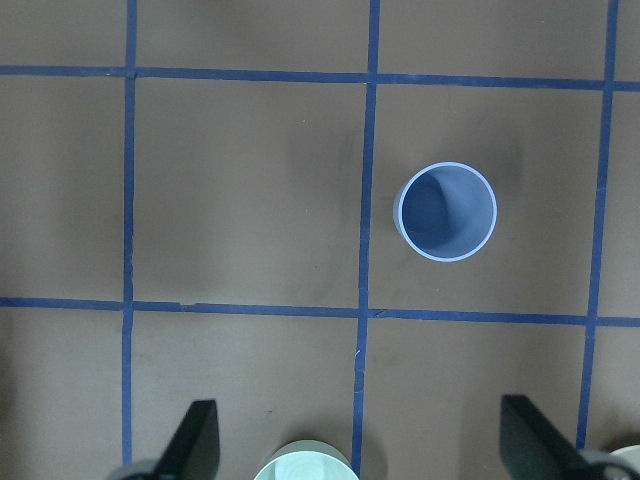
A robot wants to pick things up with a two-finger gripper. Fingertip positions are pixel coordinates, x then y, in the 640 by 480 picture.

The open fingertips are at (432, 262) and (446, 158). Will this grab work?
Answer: Yes

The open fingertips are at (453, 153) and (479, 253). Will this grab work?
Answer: Yes

